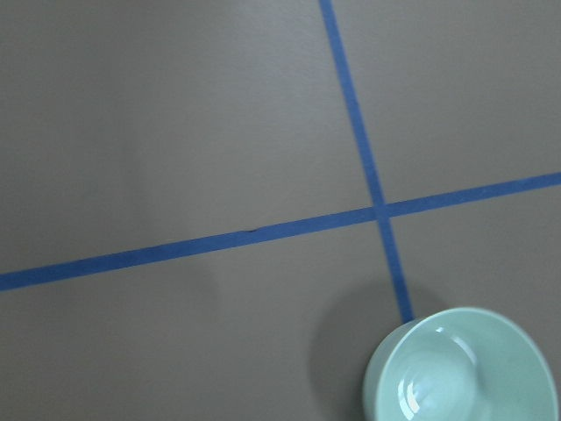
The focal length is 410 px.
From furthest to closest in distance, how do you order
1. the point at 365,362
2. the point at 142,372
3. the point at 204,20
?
1. the point at 204,20
2. the point at 365,362
3. the point at 142,372

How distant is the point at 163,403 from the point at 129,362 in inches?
1.50

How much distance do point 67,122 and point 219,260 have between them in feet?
0.515

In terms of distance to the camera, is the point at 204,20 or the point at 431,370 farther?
the point at 204,20

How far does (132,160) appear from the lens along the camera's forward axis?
31.2 centimetres

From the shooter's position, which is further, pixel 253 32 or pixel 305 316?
pixel 253 32

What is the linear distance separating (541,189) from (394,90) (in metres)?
0.153

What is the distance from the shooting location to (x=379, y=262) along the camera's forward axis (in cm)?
32.3

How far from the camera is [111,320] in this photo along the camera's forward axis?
291 millimetres

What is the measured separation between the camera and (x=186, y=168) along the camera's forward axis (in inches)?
12.47

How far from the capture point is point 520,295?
33.0 centimetres

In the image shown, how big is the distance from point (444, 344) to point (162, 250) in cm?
22.8

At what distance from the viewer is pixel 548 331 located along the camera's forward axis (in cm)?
32.7

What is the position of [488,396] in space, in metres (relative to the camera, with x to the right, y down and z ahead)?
(0.160, 0.141, 0.311)

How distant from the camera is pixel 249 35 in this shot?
1.118ft

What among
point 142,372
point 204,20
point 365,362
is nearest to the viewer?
point 142,372

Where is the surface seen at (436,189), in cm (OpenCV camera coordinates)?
(13.0, -1.9, 33.8)

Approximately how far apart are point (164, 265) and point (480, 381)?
10.15 inches

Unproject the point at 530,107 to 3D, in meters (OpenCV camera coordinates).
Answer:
(0.222, -0.093, 0.359)

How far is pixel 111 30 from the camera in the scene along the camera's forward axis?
0.326 meters

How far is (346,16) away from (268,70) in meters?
0.087

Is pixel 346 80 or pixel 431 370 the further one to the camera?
pixel 346 80

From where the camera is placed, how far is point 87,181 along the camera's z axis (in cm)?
30.5
